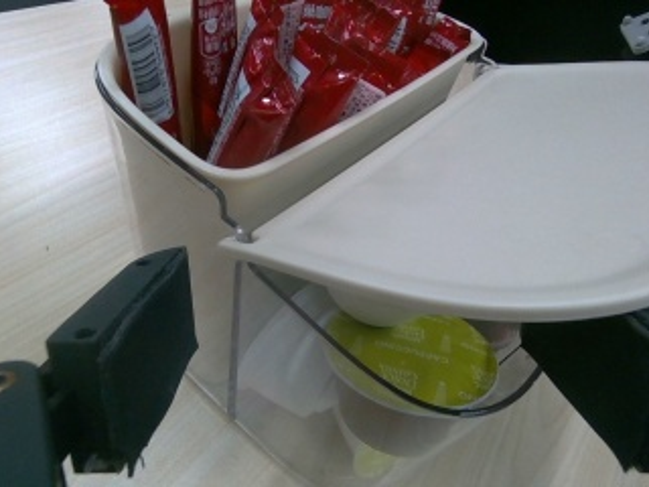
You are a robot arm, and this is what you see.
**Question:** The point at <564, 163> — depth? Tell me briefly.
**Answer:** Approximately 128 millimetres.

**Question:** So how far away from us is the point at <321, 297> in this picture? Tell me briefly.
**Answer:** I'd say 148 millimetres.

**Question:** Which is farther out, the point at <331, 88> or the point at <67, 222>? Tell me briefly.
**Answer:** The point at <67, 222> is deeper.

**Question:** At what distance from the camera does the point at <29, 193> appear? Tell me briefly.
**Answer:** 258 millimetres.

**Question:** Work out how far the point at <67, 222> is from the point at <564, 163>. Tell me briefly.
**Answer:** 250 millimetres or so.

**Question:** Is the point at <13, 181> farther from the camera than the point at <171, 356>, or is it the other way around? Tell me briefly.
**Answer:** The point at <13, 181> lies farther out.

